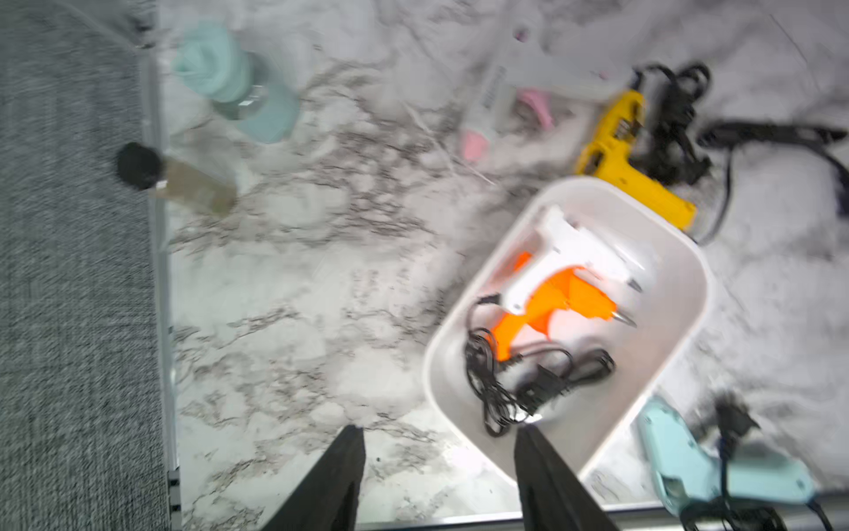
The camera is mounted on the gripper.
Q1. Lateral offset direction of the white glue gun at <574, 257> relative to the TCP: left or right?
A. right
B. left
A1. A

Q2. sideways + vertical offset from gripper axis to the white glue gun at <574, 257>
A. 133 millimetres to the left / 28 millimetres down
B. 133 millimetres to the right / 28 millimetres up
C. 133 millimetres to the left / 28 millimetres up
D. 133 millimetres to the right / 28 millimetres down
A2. D

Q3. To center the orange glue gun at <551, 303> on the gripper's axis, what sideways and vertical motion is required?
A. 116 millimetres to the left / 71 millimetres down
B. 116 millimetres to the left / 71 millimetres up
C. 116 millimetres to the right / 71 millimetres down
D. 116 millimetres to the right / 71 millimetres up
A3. C

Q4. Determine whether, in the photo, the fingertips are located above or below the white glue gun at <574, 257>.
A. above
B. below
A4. B

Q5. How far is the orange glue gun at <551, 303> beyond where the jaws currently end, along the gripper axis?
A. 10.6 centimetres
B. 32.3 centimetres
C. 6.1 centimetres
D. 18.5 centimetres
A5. D

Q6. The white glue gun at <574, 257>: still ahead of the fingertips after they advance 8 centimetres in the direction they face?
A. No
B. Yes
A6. B

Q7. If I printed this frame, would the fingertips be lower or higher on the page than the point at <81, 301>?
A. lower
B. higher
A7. A

